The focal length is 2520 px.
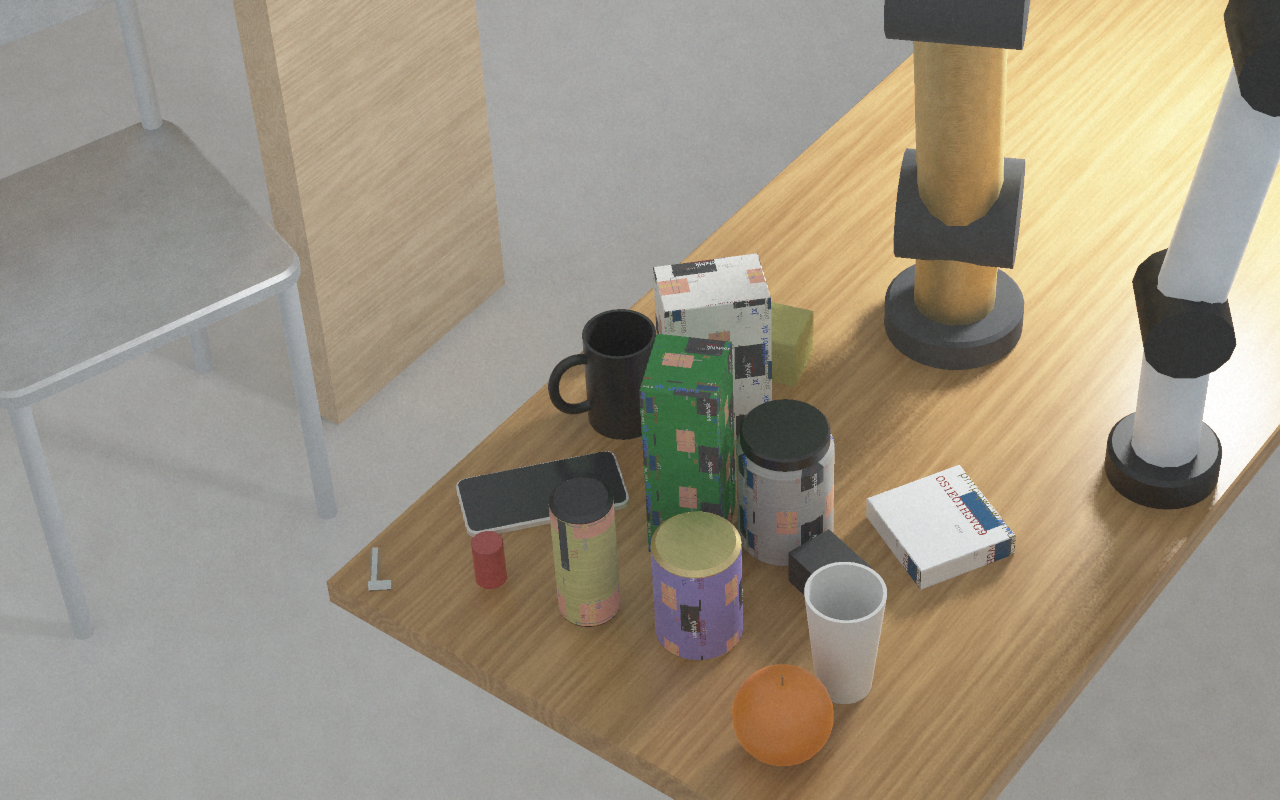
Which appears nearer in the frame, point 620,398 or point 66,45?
point 620,398

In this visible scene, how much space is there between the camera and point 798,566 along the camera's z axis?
7.004 ft

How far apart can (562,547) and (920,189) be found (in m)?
0.470

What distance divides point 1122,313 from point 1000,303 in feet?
0.414

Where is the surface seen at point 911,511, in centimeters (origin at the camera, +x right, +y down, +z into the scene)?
(23.5, 9.7, 218.4)

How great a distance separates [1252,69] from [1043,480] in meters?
0.484

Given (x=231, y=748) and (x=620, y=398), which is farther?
(x=231, y=748)

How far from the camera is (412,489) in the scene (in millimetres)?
3605

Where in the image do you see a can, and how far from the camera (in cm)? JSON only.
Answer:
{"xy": [697, 585], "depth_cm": 203.3}

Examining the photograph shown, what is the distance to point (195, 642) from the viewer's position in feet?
11.188

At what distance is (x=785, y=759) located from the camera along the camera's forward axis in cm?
198.3

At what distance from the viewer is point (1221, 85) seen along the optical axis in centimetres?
264.9

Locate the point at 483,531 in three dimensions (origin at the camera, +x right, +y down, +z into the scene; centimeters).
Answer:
(-13.4, 11.3, 215.9)

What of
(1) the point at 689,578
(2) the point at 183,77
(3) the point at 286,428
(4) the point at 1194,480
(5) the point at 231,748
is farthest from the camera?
(2) the point at 183,77

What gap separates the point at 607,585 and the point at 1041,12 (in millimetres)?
991

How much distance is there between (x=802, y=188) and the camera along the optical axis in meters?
2.553

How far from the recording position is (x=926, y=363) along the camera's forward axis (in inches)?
92.37

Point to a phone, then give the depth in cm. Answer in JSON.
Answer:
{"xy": [531, 491], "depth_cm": 224.4}

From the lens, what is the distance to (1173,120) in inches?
102.70
